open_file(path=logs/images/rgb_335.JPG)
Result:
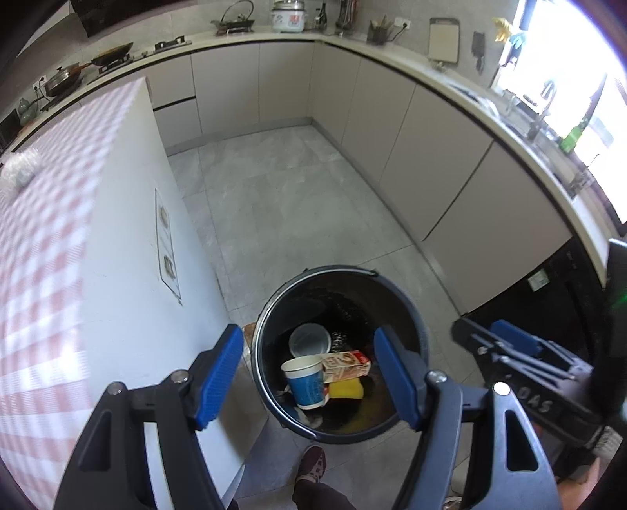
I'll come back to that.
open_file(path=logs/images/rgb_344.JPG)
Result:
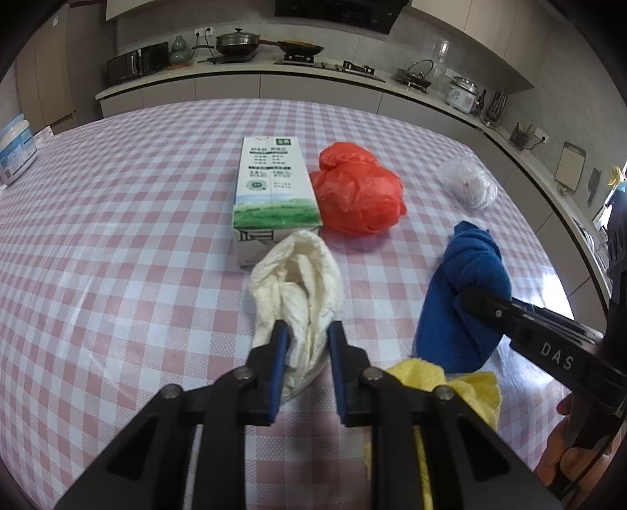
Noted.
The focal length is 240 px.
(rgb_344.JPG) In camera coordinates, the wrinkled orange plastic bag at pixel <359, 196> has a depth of 16.1 cm.
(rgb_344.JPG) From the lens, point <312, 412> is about 11.4 cm away.
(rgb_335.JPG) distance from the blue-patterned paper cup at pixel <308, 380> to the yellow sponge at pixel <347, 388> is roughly 9.1 cm
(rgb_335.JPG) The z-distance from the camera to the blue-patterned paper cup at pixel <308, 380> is 36.9 cm.
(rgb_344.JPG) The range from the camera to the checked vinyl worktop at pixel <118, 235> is 16.2 cm.
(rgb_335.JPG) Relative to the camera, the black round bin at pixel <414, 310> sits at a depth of 32.4 cm.
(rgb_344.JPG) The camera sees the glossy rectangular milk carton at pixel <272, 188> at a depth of 15.7 cm.
